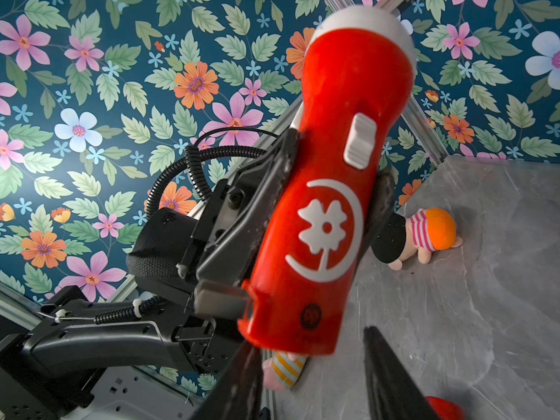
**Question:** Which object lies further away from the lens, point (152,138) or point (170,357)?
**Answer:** point (152,138)

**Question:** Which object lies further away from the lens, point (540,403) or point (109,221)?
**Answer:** point (109,221)

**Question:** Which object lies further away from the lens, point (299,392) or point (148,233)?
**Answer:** point (299,392)

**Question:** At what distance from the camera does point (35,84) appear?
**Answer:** approximately 0.552 meters

